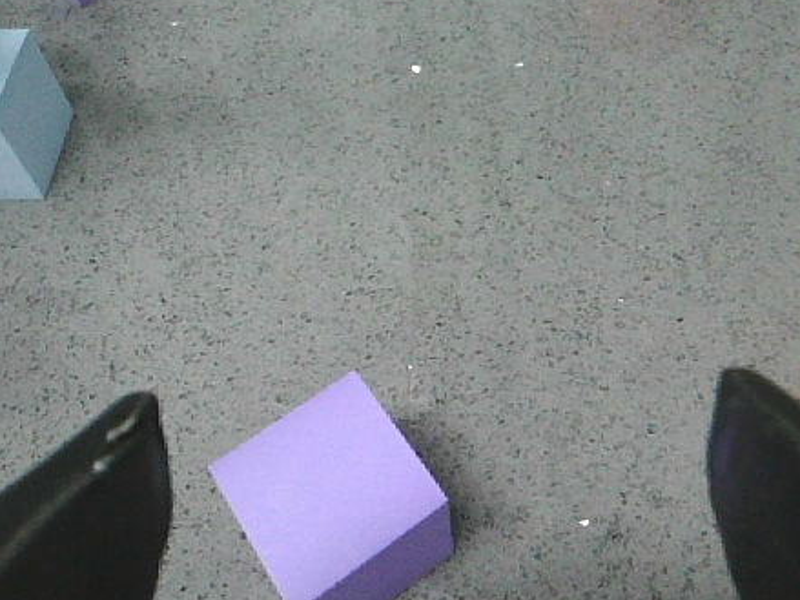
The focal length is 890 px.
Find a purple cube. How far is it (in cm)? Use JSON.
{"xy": [339, 507], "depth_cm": 29.9}
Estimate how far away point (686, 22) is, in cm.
51.6
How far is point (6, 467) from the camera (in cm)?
37.6
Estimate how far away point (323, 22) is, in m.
0.53
